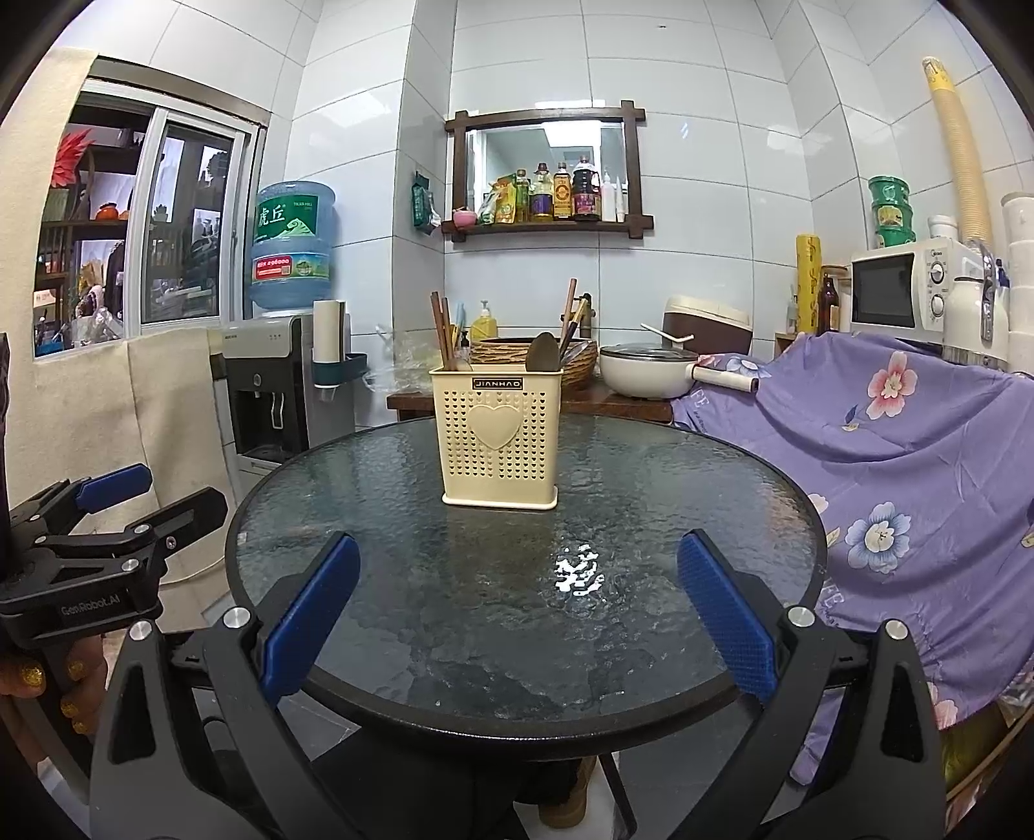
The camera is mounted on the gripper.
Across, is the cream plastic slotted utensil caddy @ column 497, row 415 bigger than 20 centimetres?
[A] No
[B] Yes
A
